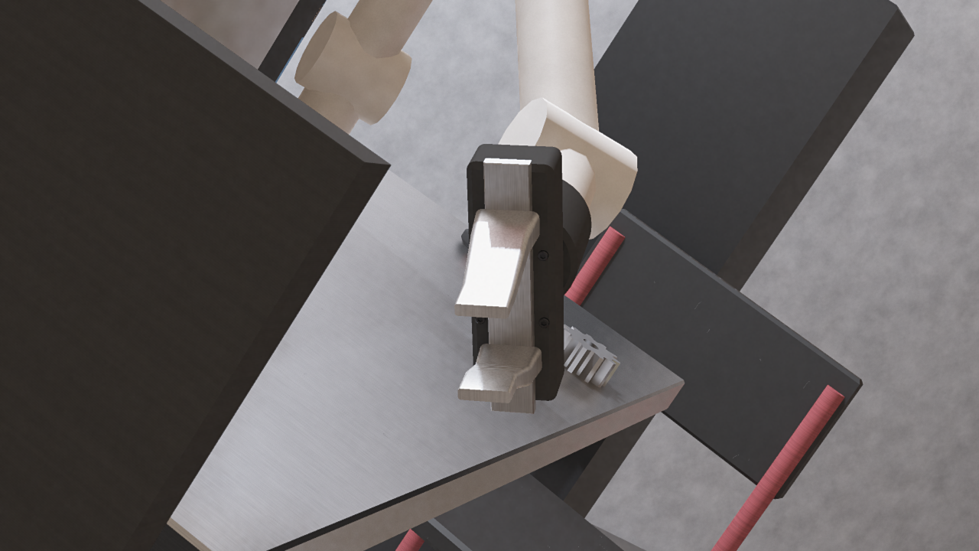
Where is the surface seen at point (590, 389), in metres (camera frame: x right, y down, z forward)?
(0.070, 0.079, 1.208)

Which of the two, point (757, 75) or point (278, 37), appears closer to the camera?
point (278, 37)

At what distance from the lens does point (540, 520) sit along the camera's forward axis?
2338mm

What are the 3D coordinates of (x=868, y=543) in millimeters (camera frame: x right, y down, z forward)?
(944, 668, 4334)

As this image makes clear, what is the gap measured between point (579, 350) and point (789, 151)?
4.294 feet

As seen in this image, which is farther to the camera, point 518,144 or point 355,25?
point 355,25

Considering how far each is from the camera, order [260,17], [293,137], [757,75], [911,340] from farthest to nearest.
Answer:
[911,340] → [757,75] → [260,17] → [293,137]

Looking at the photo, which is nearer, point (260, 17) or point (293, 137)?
point (293, 137)

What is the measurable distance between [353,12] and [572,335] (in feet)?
0.893

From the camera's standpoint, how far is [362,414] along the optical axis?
873 mm

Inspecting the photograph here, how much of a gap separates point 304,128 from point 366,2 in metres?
0.711

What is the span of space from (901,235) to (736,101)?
5.516 ft

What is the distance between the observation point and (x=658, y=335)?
2.415 metres

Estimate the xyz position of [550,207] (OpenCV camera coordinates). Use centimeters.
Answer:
(2.7, -3.0, 78.3)

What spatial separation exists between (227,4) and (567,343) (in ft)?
1.089

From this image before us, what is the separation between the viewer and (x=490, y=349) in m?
0.805

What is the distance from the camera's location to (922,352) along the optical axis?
4167mm

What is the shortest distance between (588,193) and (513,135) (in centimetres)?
6.7

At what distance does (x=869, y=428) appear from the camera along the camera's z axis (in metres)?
4.211

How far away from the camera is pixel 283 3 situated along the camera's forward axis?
4.157 ft

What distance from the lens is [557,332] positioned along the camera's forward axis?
81.6 centimetres

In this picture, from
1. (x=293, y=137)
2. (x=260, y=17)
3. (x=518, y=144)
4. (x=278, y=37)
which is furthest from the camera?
(x=278, y=37)

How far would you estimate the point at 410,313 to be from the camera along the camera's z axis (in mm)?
1108
